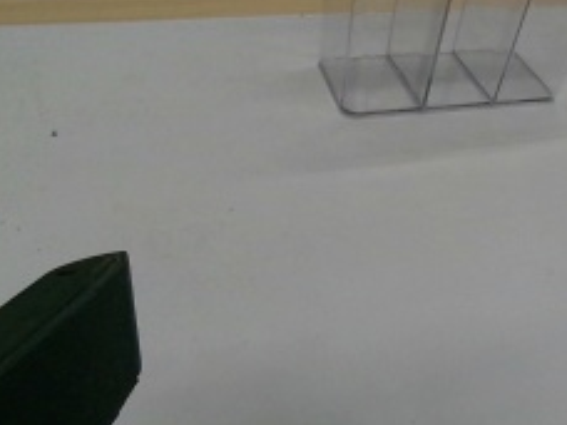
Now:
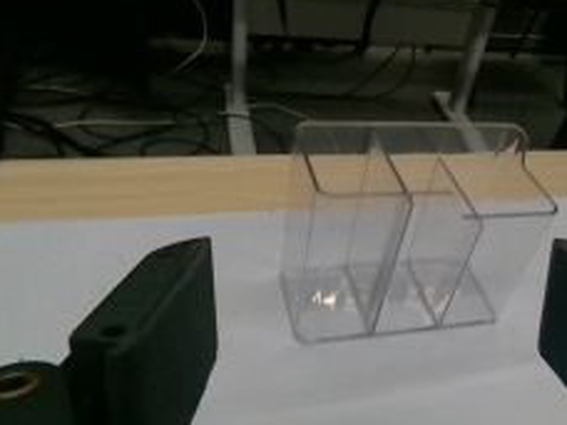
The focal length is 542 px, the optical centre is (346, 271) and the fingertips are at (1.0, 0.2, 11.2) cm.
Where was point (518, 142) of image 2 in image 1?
out of view
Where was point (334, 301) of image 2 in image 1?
[380, 81]
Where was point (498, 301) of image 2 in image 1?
[553, 85]
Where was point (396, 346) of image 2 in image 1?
[449, 119]
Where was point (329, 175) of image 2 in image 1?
out of view
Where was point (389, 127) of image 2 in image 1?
out of view
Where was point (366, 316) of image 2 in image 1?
[415, 93]
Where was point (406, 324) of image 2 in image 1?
[459, 100]
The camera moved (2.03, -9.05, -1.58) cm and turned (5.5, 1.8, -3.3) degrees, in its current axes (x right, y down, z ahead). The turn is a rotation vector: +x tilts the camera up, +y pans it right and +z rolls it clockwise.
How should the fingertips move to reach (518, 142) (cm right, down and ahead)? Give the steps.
Same point in image 1: out of view, so can't triangulate
Depth by eye: about 30.0 cm
Right of the camera = (x - centre x) * depth / focal length = (518 - 346) * 30.0 / 542 = 9.5 cm
Down from the camera = (y - centre y) * depth / focal length = (142 - 271) * 30.0 / 542 = -7.1 cm
Offset = (right, down, depth) - fingertips = (9.5, -7.1, 30.0) - (1.0, 0.2, 11.2) = (8.5, -7.3, 18.8) cm
If I closed now, would that point be between the fingertips? no
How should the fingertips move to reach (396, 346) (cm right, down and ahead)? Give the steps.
Same point in image 1: (449, 119)
Lens distortion: small
With the camera's turn undone = (449, 119) rotated by (-5.5, -1.8, 3.3) degrees = (436, 180)
Shift in y = 180 - 346 = -166 px
Pixels from centre = 180 - 271 = -91 px
Depth = (focal length * move down - pixels from centre * move ahead) / shift = (542 * (-9.05) - (-91) * (-1.58)) / (-166) = (-4905.1 - 143.78) / (-166) = -5048.88 / (-166) = 30.4 cm
Right of the camera = (x - centre x) * depth / focal length = (396 - 346) * 30.4 / 542 = 2.8 cm
Down from the camera = (y - centre y) * depth / focal length = (346 - 271) * 30.4 / 542 = 4.2 cm
Offset = (right, down, depth) - fingertips = (2.8, 4.2, 30.4) - (1.0, 0.2, 11.2) = (1.8, 4.0, 19.2) cm
If I closed now, would that point be between the fingertips? no
